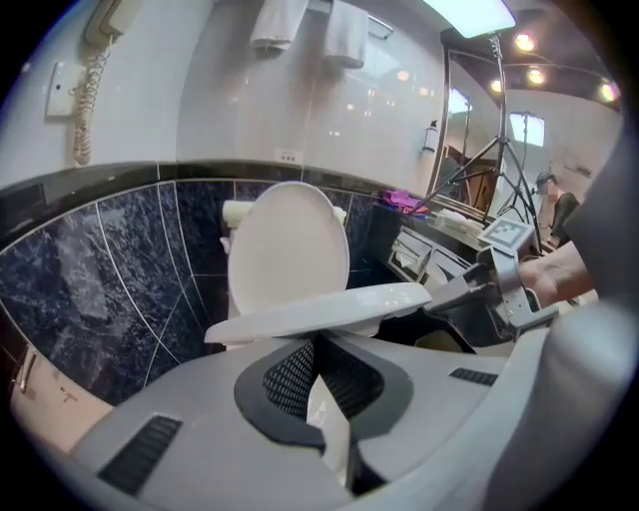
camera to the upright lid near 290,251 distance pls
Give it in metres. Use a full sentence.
Looking through the camera, the upright lid near 290,251 is about 0.413 m away.
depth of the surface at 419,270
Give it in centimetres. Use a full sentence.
The z-distance from the camera to the surface at 419,270 is 45.1 cm.
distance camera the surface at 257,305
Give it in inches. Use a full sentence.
The depth of the surface at 257,305 is 16.4 in.
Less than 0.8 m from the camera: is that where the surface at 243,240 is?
yes
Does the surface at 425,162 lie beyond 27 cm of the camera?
yes
